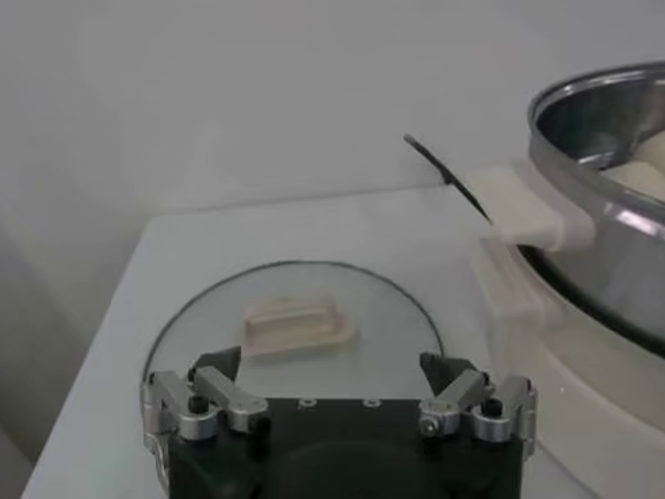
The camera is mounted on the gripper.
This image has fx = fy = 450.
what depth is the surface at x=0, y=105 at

About 53.5 centimeters.

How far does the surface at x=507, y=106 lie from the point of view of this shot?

About 62.5 centimeters.

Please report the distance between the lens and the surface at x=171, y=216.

About 63.9 centimeters.

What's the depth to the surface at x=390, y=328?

About 43.9 centimeters.

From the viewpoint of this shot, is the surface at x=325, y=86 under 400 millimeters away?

No.

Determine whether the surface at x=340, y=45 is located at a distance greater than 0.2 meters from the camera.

Yes.

